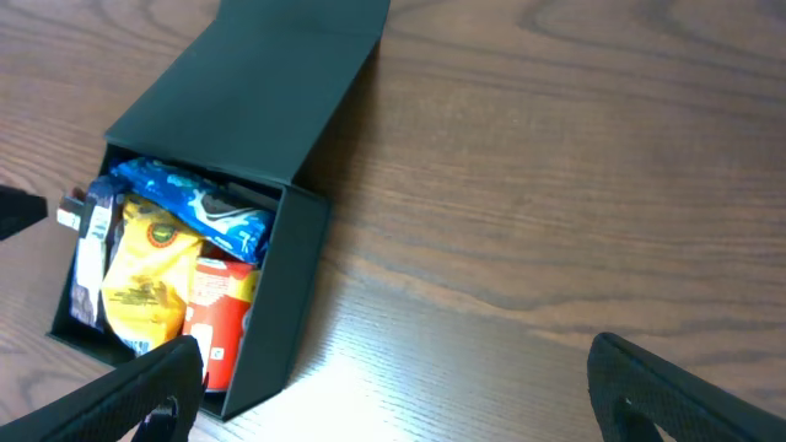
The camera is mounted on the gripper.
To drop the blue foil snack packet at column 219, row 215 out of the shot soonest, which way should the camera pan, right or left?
right

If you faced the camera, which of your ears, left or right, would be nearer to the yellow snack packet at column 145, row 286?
right

